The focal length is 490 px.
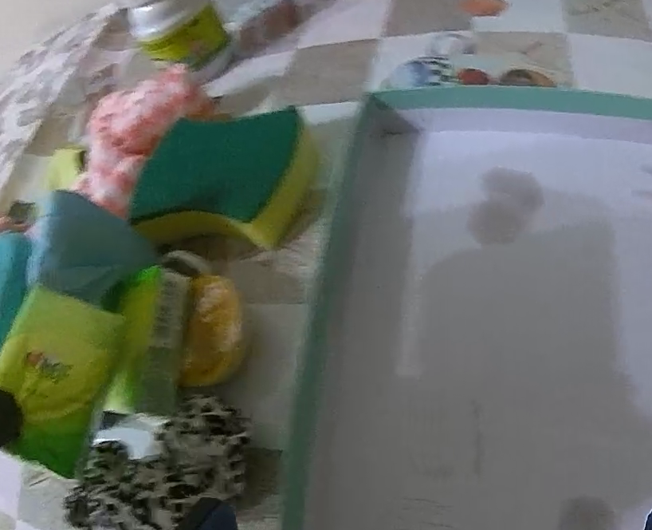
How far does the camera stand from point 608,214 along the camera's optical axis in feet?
0.644

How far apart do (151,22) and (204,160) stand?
13.4 centimetres

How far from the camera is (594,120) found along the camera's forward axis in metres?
0.212

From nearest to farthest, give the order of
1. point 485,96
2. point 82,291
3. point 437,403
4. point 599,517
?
point 599,517 → point 437,403 → point 82,291 → point 485,96

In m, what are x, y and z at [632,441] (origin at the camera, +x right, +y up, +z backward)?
(0.113, -0.063, -0.148)

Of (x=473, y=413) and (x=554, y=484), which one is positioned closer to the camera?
(x=554, y=484)

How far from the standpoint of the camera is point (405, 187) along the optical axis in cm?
23.6

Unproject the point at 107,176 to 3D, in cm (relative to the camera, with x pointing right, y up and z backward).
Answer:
(-13.5, 5.8, -27.8)

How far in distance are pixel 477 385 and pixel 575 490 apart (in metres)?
0.056

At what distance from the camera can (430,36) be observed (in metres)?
0.299

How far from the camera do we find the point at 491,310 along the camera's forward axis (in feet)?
0.629

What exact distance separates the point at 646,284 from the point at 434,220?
9.9 centimetres

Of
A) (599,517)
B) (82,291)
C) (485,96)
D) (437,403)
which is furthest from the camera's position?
(485,96)

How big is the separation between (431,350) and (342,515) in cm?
7.5

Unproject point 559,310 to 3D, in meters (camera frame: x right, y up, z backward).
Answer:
(0.094, -0.017, -0.182)

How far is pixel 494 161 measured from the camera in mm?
228

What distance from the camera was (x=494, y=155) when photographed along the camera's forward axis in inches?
9.06

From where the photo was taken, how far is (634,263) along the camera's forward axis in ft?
0.595

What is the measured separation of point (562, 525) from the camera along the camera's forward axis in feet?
0.467

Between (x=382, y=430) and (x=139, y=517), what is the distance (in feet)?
0.339

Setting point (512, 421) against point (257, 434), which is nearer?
point (512, 421)

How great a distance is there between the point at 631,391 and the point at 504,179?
0.378ft

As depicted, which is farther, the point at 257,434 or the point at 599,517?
the point at 257,434
